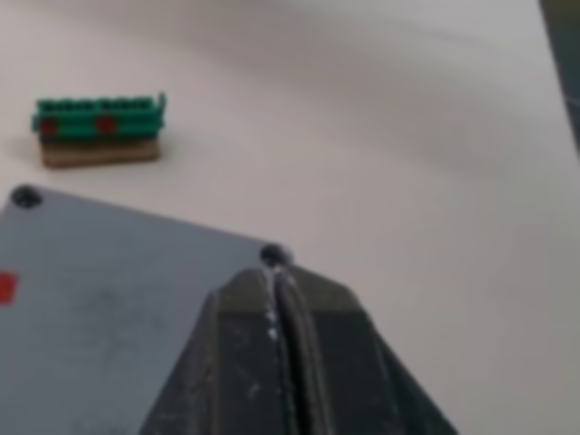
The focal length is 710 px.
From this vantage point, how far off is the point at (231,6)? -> Approx. 32.8 cm
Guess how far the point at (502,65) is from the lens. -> Approx. 35.1 cm
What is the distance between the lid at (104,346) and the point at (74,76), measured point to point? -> Approx. 16.2 cm
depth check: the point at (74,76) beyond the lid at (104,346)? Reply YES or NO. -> YES
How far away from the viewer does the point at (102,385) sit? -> Approx. 13.2 cm
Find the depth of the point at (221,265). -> Approx. 15.9 cm
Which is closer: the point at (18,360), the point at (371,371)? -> The point at (371,371)
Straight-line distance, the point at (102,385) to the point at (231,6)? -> Approx. 23.5 cm
